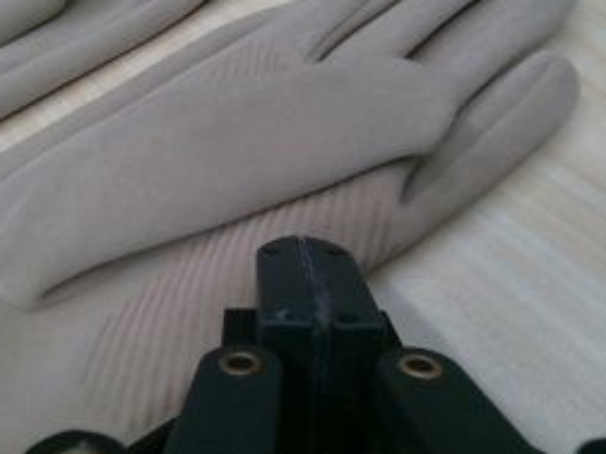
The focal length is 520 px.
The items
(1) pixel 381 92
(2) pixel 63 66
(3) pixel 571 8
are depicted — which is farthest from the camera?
(2) pixel 63 66

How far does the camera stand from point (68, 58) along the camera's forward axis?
17.5cm

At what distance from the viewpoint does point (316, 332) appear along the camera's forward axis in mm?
74

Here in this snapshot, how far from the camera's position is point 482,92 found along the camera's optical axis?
0.127m

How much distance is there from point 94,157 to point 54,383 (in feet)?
0.166

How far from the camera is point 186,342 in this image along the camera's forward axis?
3.72 inches

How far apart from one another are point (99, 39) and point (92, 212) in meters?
0.096

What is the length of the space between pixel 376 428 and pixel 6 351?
8.0 cm

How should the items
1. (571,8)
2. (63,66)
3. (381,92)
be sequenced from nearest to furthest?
(381,92) < (571,8) < (63,66)

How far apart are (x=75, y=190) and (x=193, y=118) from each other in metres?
0.031

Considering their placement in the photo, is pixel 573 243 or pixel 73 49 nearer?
pixel 573 243

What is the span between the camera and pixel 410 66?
11.7cm

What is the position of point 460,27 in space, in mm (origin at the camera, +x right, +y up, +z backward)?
(42, 54, -148)

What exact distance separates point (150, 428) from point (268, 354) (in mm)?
35

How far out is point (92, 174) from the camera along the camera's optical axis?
0.371 ft

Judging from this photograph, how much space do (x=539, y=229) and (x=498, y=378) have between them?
37 millimetres

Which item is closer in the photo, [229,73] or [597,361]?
[597,361]

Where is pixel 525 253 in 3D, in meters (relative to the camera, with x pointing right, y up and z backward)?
(0.051, -0.006, -0.127)

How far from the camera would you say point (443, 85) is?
11.2 cm

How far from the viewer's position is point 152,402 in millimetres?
90

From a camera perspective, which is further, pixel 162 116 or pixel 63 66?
pixel 63 66

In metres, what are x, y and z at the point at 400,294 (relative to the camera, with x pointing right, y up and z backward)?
(0.019, -0.013, -0.106)

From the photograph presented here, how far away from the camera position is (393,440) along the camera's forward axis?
63 millimetres
